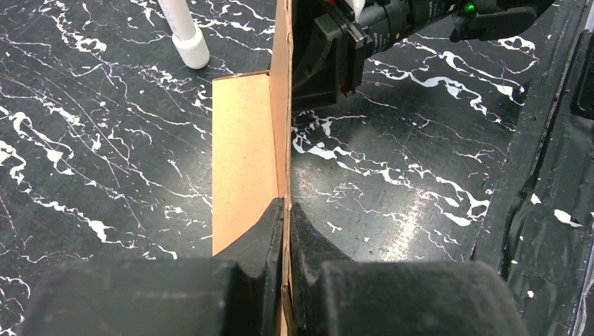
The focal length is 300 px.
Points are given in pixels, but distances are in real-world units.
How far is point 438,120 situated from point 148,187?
0.335 m

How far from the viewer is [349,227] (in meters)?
0.309

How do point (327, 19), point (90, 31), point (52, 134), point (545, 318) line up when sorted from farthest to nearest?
1. point (90, 31)
2. point (52, 134)
3. point (545, 318)
4. point (327, 19)

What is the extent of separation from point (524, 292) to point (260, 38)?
0.407 m

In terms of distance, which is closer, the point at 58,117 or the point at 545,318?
the point at 545,318

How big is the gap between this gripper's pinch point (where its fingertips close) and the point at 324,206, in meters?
0.173

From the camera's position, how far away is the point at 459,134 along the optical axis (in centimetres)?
34.2

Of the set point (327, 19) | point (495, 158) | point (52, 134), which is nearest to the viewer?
point (327, 19)

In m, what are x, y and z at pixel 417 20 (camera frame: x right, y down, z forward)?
(0.111, -0.133, 0.265)

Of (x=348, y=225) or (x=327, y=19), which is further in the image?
(x=348, y=225)

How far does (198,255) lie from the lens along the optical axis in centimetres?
30.3

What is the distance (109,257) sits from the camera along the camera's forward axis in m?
0.304

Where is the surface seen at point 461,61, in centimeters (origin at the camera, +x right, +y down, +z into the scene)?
(21.3, -13.8, 37.7)

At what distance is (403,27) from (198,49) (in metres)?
0.220

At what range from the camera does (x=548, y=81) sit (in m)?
0.364

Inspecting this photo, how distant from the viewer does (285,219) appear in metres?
0.117

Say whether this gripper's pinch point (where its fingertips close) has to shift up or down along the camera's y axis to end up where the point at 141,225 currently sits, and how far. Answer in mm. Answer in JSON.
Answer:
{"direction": "down", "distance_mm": 39}

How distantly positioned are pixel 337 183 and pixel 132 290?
0.301m

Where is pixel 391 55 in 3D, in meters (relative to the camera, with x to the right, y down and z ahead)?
(0.127, -0.146, 0.382)

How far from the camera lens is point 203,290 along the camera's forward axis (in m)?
0.032

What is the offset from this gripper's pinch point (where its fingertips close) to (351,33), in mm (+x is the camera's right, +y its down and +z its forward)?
(48, -121, 77)

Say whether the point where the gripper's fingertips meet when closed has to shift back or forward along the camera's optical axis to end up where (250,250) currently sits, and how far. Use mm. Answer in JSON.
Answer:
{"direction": "back", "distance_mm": 65}

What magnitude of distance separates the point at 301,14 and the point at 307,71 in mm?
45

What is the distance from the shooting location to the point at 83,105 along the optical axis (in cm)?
36.7

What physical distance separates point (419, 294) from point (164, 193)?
33.1 cm

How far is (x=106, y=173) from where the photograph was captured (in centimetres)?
33.6

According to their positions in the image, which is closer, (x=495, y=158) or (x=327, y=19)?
(x=327, y=19)
